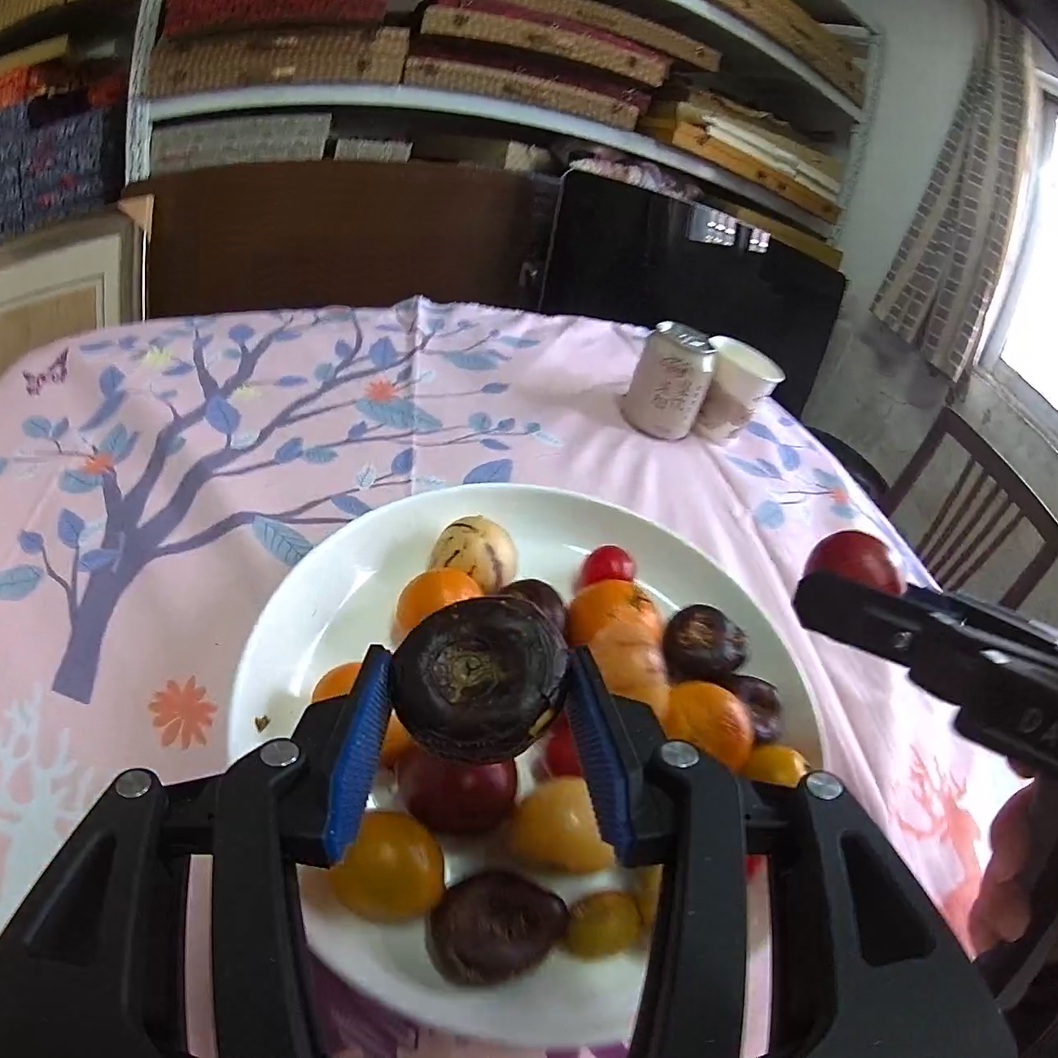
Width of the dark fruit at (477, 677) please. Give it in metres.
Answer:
0.038 metres.
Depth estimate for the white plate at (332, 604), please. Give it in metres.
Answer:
0.210 metres.
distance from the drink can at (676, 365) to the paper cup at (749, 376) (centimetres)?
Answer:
7.1 centimetres.
